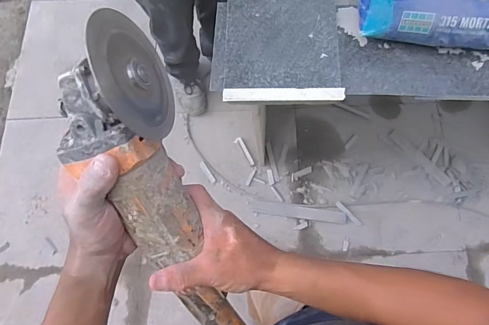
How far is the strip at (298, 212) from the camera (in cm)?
138.2
